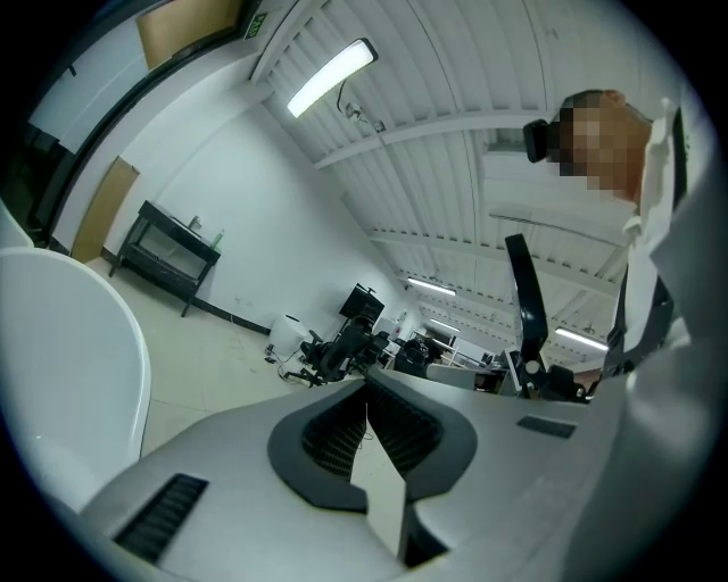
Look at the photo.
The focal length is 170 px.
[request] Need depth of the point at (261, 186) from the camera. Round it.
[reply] 191 cm
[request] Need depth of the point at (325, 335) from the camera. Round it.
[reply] 356 cm
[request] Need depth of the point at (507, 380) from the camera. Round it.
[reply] 20 cm
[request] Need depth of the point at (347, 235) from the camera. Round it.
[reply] 320 cm
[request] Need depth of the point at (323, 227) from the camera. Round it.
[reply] 279 cm
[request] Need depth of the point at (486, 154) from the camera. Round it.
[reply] 96 cm
